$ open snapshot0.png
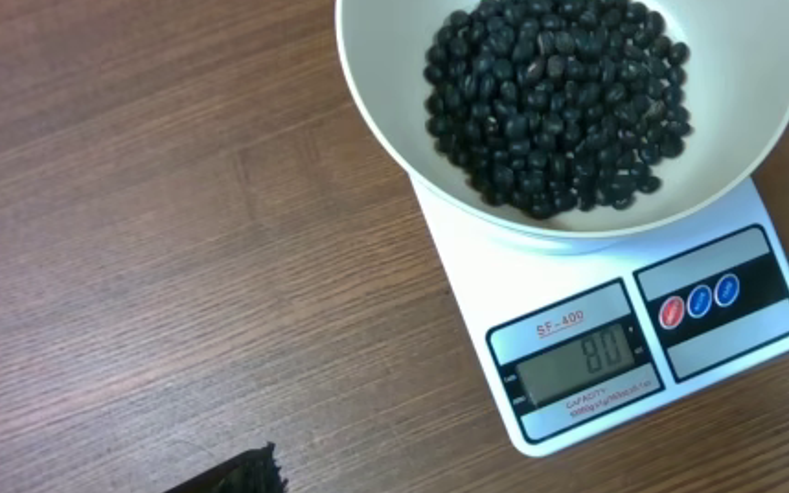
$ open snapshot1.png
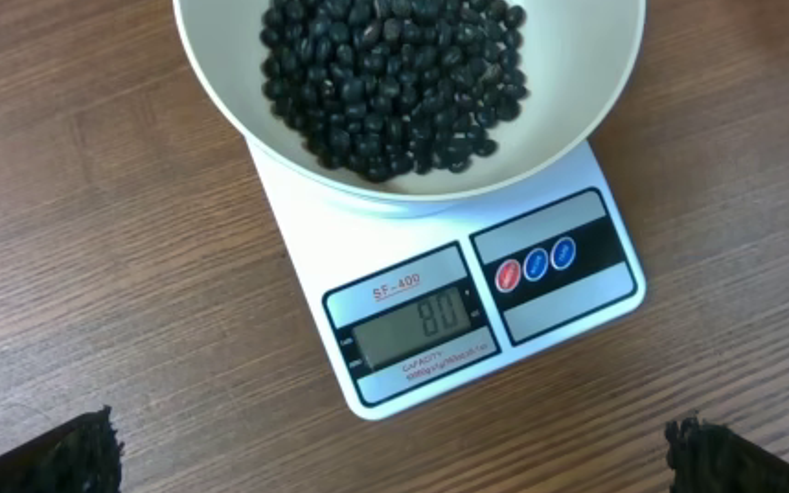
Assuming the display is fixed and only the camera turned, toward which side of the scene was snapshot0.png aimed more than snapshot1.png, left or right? left
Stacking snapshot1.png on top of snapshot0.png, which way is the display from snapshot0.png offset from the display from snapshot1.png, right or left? right
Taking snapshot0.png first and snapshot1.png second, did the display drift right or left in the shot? left
